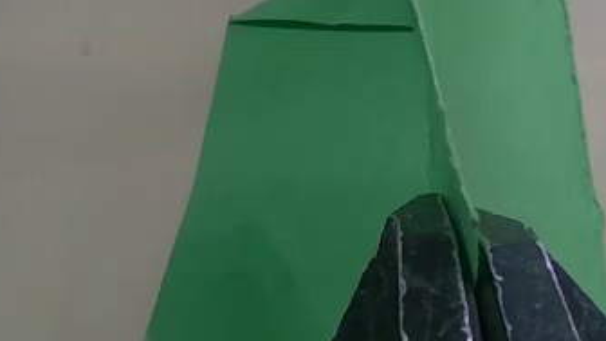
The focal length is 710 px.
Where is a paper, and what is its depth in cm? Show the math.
Location: (372, 107)
Opposite edges: (217, 88), (587, 163)
Size in the image = √((587 − 217)² + (163 − 88)²) = 378 px
Actual size ≈ 7.7 cm
Depth = focal length × actual size ÷ size in the image = 710 × 7.7 ÷ 378 = 14.5 cm
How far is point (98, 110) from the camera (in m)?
0.148
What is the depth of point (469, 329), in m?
0.067
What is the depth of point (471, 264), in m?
0.078
